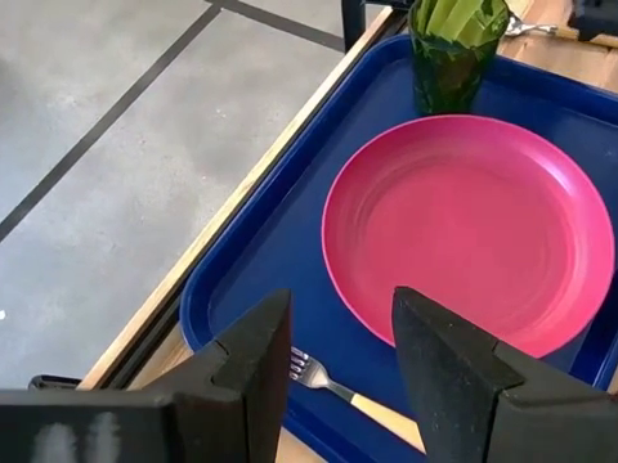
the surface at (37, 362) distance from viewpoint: 135.5 cm.
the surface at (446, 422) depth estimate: 7.5 cm.
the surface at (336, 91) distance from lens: 49.2 cm.
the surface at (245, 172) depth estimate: 152.4 cm.
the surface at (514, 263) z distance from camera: 38.4 cm.
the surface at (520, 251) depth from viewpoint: 38.8 cm.
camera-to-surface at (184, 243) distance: 144.5 cm.
